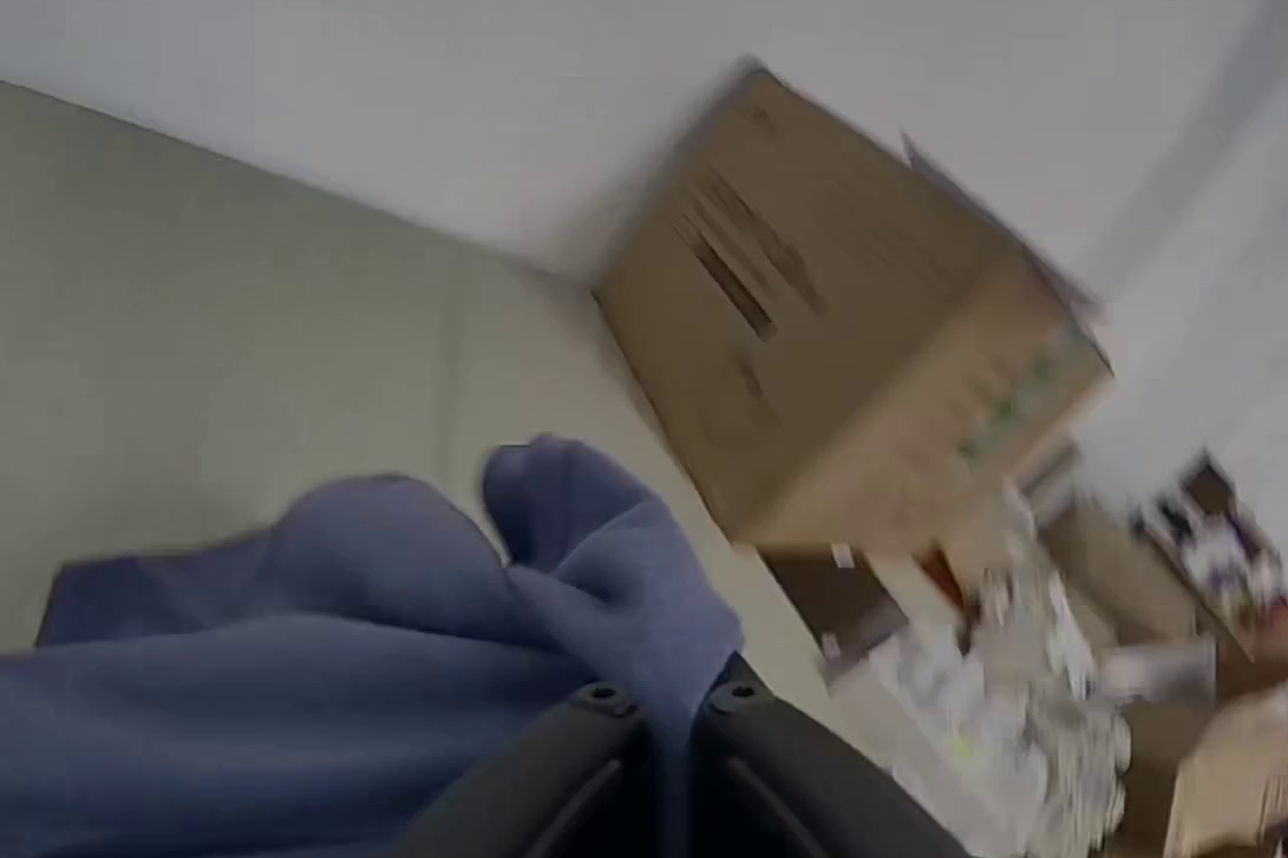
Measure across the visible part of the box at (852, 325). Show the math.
True size ~ 46.9 cm
Edge pixels: (714, 516), (949, 192)
Size in the image = sqrt((949 - 714)**2 + (516 - 192)**2) = 400 px
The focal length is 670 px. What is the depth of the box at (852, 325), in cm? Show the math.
Distance = focal length * true size / size in the image = 670 * 46.9 / 400 = 78.6 cm
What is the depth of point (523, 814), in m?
0.066
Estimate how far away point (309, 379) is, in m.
0.575
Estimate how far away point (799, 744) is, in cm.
7.8
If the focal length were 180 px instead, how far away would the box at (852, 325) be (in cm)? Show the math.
Distance = focal length * true size / size in the image = 180 * 46.9 / 400 = 21.1 cm
